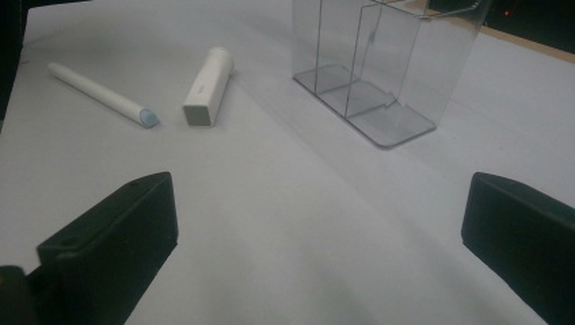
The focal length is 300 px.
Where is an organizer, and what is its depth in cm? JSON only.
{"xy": [380, 54], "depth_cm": 17.2}
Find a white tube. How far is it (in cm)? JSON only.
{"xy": [202, 102], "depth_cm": 20.6}
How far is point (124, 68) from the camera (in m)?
0.29
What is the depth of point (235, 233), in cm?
15.1
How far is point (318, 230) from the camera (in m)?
0.15
